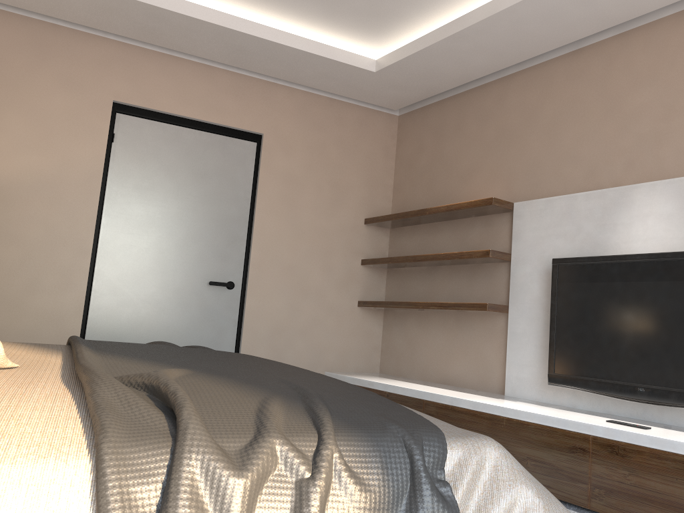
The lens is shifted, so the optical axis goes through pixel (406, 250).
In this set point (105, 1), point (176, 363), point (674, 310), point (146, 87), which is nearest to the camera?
point (176, 363)

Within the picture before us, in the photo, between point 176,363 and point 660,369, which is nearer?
point 176,363

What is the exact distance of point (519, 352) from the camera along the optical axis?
3.54 metres

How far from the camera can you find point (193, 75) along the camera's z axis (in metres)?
4.11

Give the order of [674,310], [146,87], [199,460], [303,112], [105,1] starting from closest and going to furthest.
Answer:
[199,460] < [674,310] < [105,1] < [146,87] < [303,112]

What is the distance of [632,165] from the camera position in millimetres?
3171

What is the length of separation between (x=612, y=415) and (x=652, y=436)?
0.57 m

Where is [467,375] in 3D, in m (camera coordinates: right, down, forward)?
(0.40, 0.83, 3.90)

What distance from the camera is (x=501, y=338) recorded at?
371 cm

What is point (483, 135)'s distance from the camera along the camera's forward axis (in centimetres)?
408

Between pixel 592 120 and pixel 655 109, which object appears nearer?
pixel 655 109

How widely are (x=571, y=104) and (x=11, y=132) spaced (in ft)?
11.1

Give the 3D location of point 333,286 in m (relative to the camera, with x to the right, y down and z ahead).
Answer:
(-0.56, 0.28, 4.50)

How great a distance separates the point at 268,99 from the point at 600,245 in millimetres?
2623

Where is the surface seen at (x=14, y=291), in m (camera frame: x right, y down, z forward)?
(-2.34, 0.24, 3.50)

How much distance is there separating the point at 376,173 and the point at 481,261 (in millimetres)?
1381

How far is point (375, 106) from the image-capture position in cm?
480

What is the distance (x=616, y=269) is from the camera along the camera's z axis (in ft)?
9.70

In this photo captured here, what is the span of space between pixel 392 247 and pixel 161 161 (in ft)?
5.92

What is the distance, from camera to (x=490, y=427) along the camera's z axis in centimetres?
310

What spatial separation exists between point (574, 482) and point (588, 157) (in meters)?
1.77

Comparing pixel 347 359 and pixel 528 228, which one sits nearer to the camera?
pixel 528 228

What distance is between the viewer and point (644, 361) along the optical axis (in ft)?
9.11
